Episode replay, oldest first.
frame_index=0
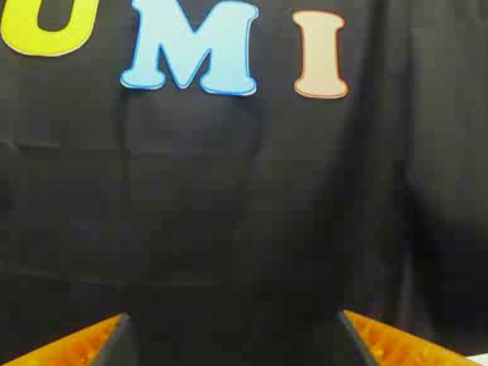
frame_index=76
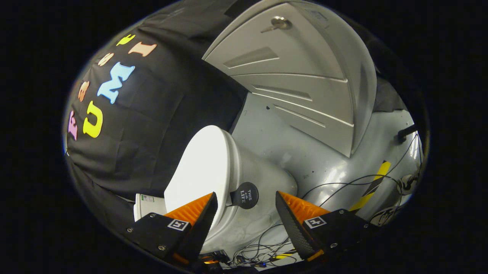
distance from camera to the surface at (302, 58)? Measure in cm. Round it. about 11 cm
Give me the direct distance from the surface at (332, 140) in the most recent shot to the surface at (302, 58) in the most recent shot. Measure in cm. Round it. about 34 cm
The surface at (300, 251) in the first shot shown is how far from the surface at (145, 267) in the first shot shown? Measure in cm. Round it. about 44 cm
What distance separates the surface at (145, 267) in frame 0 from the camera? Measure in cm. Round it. about 105 cm
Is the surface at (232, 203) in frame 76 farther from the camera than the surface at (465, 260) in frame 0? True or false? false
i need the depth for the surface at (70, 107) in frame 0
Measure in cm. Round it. about 100 cm
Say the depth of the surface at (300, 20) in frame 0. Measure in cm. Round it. about 113 cm
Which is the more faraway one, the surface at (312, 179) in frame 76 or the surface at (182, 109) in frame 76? the surface at (182, 109) in frame 76
